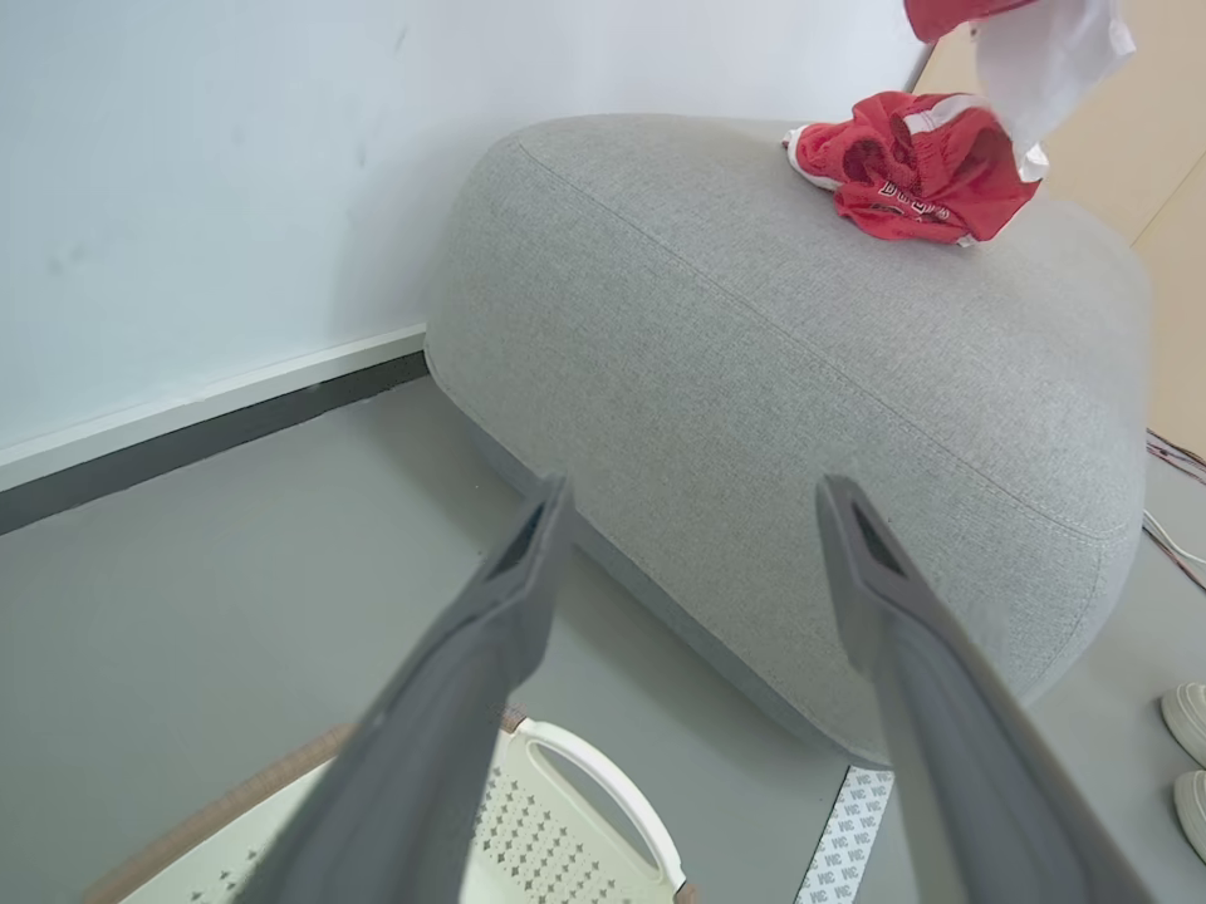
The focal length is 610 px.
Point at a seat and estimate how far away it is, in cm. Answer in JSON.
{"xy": [763, 352], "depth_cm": 38.6}
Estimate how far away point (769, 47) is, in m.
0.83
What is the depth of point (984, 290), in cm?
46.5
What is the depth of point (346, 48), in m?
0.43
